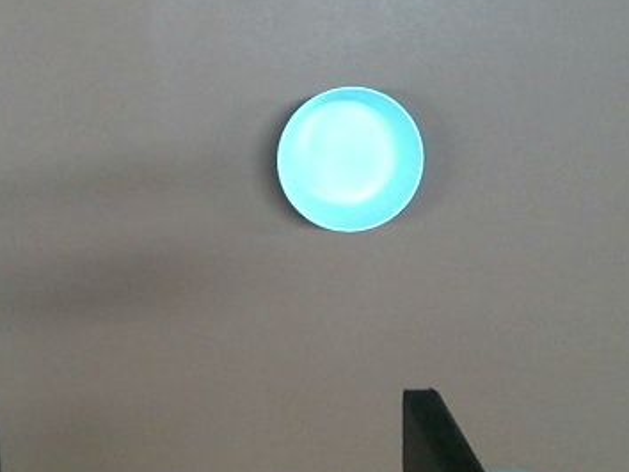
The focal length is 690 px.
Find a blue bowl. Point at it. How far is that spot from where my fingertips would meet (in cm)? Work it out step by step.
Where the fingertips would meet: pixel (200, 403), depth ≈ 16.4 cm
Blue bowl: pixel (349, 160), depth ≈ 60.3 cm
Ahead = object depth − fingertip depth = 60.3 − 16.4 = 43.9 cm
Right of the fingertips ≈ 10.1 cm
Down from the fingertips ≈ -5.4 cm
Straight-line distance = √(ahead² + right² + down²) = √(43.9² + 10.1² + (-5.4)²) = 45.4 cm
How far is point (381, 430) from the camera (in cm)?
63.8
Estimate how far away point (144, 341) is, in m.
0.63
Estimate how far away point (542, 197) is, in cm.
61.1
